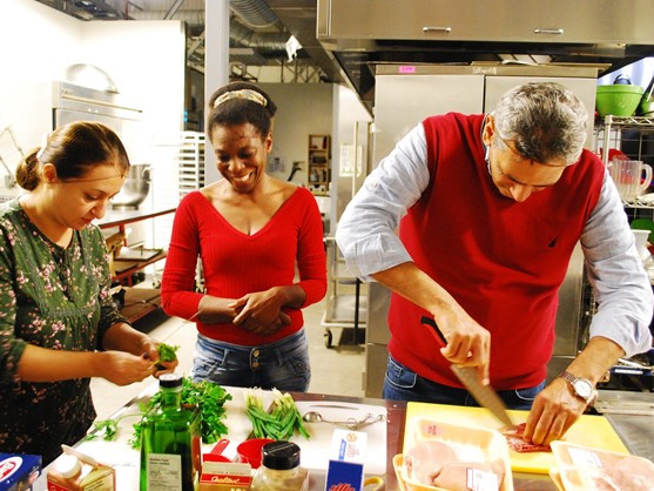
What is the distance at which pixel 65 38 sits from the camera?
23.8 feet

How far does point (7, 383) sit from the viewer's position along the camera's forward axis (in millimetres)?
1409

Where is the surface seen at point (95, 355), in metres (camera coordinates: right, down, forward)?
(-0.54, 0.26, 1.36)

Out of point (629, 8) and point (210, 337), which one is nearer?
point (210, 337)

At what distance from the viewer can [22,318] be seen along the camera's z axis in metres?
1.39

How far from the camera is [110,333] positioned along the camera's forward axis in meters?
1.64

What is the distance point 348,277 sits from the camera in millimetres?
5471

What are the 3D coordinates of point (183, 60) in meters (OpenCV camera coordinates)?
(-1.84, -2.37, 7.52)

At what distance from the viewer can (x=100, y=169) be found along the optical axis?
1454 mm

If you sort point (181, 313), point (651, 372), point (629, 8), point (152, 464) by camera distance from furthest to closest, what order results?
1. point (651, 372)
2. point (629, 8)
3. point (181, 313)
4. point (152, 464)

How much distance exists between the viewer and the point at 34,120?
19.9ft

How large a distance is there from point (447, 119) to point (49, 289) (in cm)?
116

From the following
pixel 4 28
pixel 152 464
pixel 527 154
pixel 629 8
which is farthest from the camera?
pixel 4 28

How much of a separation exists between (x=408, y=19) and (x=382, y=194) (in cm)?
146

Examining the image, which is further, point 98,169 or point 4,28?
point 4,28

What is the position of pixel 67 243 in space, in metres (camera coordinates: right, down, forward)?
(-0.68, 0.00, 1.54)

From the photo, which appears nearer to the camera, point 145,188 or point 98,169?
point 98,169

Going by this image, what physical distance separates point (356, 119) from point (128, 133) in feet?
10.3

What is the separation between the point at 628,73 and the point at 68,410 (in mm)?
3677

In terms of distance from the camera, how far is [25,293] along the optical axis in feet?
4.54

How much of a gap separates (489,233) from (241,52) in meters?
8.48

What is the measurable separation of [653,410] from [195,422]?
131 centimetres

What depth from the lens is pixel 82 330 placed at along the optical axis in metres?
1.56
